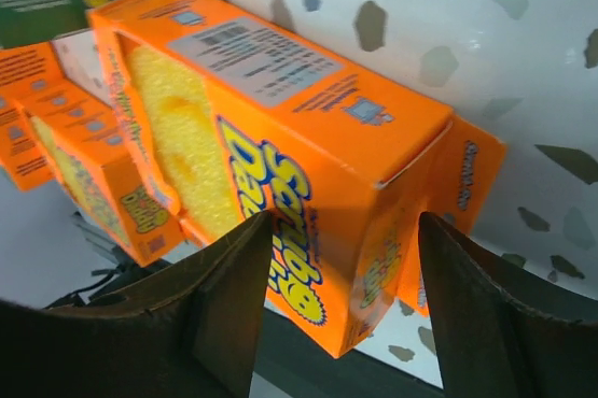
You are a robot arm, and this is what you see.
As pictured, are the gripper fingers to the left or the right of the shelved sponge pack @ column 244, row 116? Right.
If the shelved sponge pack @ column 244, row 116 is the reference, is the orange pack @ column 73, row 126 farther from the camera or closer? Farther.
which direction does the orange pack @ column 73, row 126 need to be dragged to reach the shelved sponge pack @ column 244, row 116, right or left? Right.
